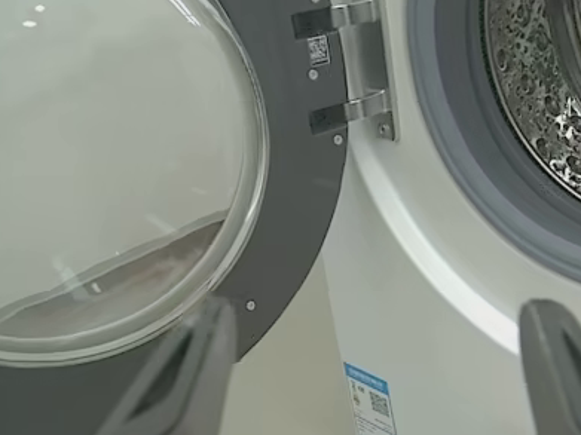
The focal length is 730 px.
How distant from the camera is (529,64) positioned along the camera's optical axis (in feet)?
1.72

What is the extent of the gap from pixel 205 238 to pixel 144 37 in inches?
5.30

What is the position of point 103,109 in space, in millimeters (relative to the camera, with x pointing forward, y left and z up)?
(454, 111, 63)

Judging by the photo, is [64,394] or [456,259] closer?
[64,394]

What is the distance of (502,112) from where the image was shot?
1.731 feet

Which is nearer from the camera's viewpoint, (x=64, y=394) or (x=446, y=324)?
(x=64, y=394)

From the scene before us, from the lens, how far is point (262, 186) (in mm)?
509

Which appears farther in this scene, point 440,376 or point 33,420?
point 440,376

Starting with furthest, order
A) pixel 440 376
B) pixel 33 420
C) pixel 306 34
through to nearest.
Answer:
pixel 440 376 > pixel 306 34 > pixel 33 420

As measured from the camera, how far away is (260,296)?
1.780ft

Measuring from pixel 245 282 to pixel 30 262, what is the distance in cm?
14.9

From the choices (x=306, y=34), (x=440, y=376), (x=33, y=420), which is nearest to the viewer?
(x=33, y=420)

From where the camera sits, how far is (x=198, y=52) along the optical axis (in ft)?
1.53

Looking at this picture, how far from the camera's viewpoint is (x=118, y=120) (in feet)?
1.51

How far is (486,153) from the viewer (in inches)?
20.93

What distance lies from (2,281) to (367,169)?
28.9 cm

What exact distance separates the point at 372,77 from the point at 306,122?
7.1 cm

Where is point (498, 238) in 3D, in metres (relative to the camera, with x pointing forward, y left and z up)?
(0.537, -0.154, -0.015)

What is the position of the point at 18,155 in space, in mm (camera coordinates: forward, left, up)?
(438, 156, 34)

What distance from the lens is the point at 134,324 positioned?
488mm

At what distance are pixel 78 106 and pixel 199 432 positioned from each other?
0.39 meters

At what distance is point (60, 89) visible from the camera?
1.450 ft

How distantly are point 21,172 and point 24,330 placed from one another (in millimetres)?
95
